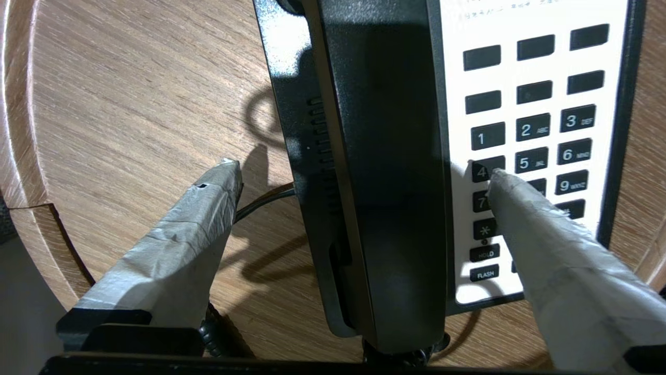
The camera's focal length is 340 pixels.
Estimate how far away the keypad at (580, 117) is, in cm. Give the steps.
True size: about 1.4 cm
Opposite edges: (561, 121), (595, 115)
Apparent size = sqrt((595 - 561)^2 + (121 - 115)^2) = 35 px
Depth = focal length * true size / apparent size = 340 * 1.4 / 35 = 13.6 cm
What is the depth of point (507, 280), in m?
0.168
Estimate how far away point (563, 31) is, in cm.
13.0
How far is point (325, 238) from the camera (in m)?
0.157
